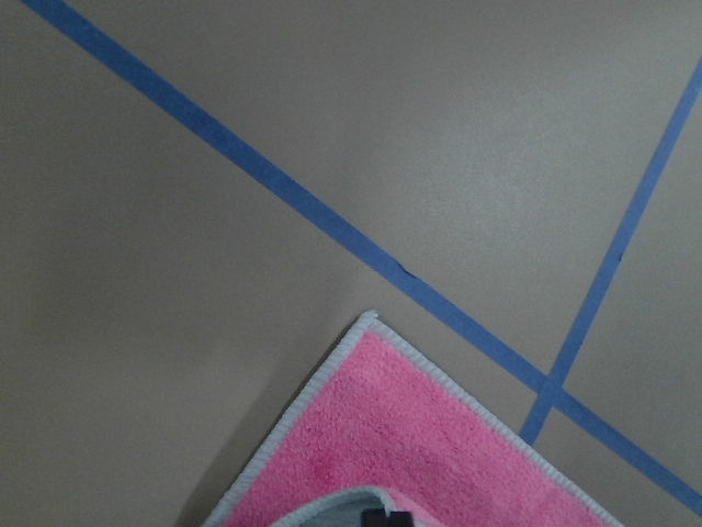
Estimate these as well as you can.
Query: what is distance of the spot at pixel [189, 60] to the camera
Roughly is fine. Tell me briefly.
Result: Looks like 8 in.
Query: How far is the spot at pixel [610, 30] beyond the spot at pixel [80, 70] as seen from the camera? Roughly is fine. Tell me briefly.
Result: Roughly 3 in farther from the camera.
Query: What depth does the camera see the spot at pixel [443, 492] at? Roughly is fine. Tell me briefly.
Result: It's roughly 9 in from the lens.
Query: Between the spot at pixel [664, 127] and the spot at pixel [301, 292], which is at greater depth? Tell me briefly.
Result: The spot at pixel [664, 127] lies farther out.
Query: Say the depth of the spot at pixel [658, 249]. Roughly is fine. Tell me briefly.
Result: Depth: 11 in.
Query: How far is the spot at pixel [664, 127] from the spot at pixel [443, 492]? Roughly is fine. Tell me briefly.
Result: The distance is about 9 in.
